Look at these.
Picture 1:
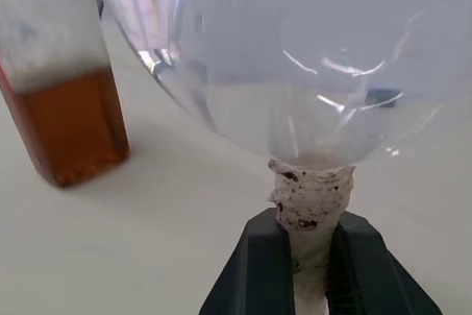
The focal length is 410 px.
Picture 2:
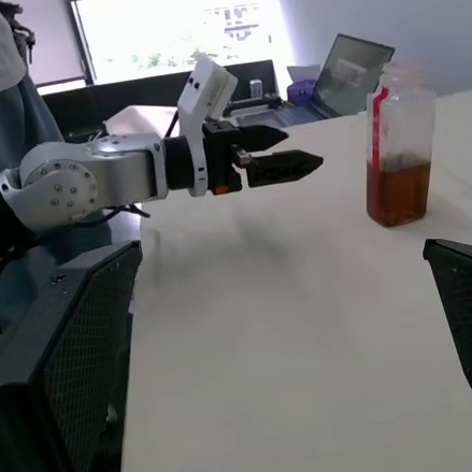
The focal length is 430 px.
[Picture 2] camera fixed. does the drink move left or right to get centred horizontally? left
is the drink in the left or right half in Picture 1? left
